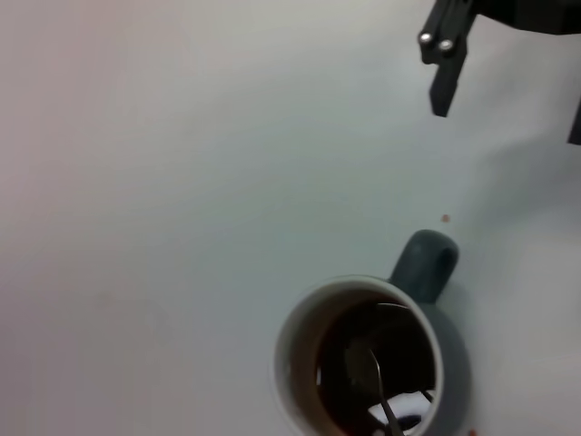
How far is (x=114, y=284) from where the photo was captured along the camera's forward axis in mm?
411

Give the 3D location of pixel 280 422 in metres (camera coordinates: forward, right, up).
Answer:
(0.338, -0.003, -0.123)

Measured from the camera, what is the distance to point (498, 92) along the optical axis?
34.4 centimetres

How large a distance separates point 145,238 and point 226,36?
170mm

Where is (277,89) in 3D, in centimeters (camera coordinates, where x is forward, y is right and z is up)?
(40.5, -0.5, 9.6)

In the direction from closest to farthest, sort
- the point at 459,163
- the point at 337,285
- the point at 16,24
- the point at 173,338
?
1. the point at 337,285
2. the point at 459,163
3. the point at 173,338
4. the point at 16,24

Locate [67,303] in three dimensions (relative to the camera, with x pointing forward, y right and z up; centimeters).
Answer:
(42.3, -16.4, -6.3)

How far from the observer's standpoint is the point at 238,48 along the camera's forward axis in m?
0.429

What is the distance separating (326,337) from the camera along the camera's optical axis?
304 millimetres

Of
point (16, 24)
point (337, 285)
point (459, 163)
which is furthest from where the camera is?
point (16, 24)

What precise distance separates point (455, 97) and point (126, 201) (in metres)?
0.250

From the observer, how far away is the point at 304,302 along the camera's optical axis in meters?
0.263

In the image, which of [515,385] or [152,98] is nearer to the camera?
[515,385]

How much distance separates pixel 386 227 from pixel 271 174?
91 mm

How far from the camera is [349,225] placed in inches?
13.99

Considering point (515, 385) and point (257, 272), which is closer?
point (515, 385)

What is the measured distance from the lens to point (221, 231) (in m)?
0.390

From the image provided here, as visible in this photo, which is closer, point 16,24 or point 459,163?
point 459,163

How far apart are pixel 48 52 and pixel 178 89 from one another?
0.511ft

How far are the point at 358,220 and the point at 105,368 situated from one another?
207 millimetres

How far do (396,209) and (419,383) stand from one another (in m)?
0.106

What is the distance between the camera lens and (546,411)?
28.8 centimetres

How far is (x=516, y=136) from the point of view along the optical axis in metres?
0.332
